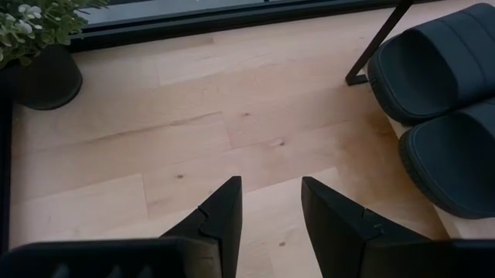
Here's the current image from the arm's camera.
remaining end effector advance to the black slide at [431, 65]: 145 millimetres
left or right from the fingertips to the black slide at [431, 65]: right
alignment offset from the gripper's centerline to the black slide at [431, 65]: 159 millimetres to the right / 44 millimetres up
